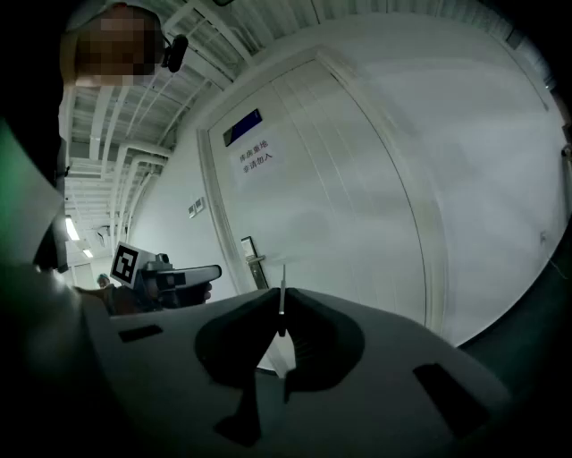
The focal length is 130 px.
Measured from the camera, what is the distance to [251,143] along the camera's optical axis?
0.691 metres

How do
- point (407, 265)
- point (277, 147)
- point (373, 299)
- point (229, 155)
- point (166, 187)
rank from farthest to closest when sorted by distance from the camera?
1. point (166, 187)
2. point (229, 155)
3. point (277, 147)
4. point (373, 299)
5. point (407, 265)

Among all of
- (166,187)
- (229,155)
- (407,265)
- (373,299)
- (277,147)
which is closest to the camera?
(407,265)

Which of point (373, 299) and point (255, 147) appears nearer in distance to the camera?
point (373, 299)

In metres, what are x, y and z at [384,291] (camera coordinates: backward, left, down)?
(-0.492, -0.438, 0.292)

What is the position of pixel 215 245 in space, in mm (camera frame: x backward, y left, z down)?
(-843, 479, 131)

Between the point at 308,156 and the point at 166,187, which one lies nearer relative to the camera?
the point at 308,156

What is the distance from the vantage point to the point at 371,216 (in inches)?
19.89

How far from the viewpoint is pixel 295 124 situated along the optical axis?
589 mm

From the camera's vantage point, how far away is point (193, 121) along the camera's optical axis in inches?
35.70

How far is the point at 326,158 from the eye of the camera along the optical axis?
0.553m

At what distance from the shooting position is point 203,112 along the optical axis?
851mm

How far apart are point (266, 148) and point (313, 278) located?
2.333 ft

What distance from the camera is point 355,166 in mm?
512

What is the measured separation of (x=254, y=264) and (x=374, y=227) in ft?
2.089

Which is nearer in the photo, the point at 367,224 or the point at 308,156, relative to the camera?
the point at 367,224

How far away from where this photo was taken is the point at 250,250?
0.739 metres

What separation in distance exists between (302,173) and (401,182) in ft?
1.430

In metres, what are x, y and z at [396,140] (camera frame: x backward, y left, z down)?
(-0.428, -0.473, -0.368)

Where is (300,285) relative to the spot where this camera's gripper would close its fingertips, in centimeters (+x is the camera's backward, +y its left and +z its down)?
(-53.8, -7.7, 24.8)

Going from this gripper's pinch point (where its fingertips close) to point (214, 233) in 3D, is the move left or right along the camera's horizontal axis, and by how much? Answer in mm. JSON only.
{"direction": "left", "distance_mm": 452}

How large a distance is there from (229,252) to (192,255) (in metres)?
0.473

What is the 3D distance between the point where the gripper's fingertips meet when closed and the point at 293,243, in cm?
54.2

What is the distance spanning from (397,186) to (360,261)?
35.4cm

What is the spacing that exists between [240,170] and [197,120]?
0.815m

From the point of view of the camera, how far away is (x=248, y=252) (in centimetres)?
74.8

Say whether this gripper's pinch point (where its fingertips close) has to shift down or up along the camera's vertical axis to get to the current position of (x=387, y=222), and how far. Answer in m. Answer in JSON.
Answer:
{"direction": "up", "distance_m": 0.069}
